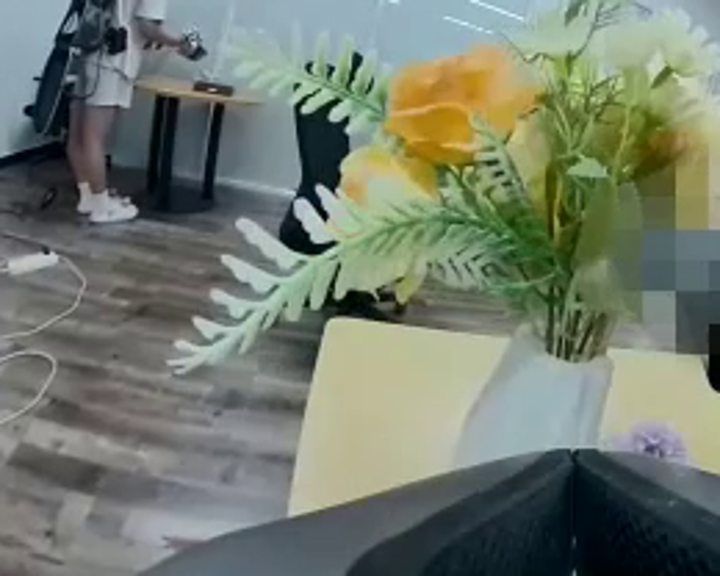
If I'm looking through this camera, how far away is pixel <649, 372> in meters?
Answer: 0.6 metres
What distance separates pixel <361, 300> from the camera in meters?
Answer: 2.0 metres
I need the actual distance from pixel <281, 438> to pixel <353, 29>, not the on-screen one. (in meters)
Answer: 3.1 metres
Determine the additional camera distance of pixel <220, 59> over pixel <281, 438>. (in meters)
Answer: 1.9 metres
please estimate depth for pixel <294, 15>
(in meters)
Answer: 3.2 metres
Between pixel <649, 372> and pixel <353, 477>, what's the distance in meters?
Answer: 0.5 metres
